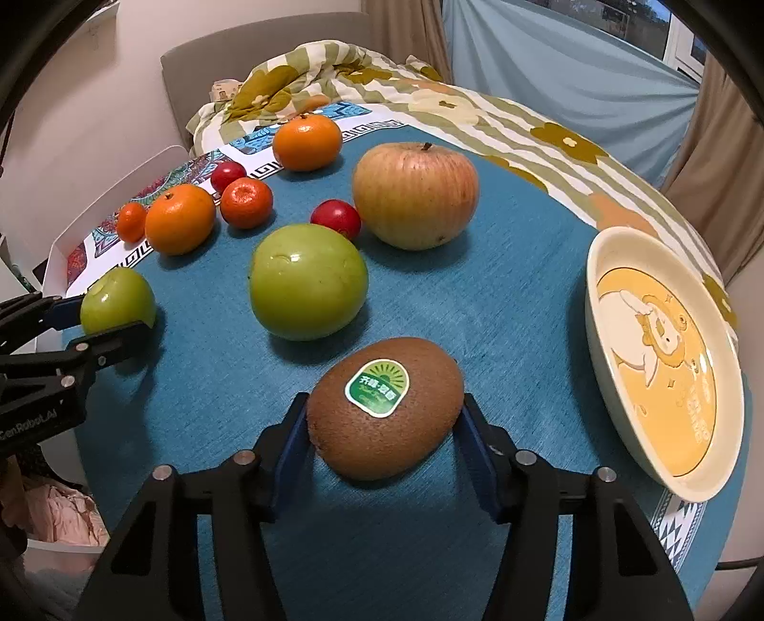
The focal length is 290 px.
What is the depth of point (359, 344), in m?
0.14
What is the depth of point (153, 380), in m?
0.13
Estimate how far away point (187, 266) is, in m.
0.17
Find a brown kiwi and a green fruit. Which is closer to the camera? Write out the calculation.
Brown kiwi: pixel (362, 447), depth ≈ 9.1 cm
Green fruit: pixel (309, 279), depth ≈ 11.1 cm
Comparison: 9.1 < 11.1
Closer: brown kiwi
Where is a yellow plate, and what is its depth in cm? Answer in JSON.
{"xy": [632, 303], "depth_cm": 15.5}
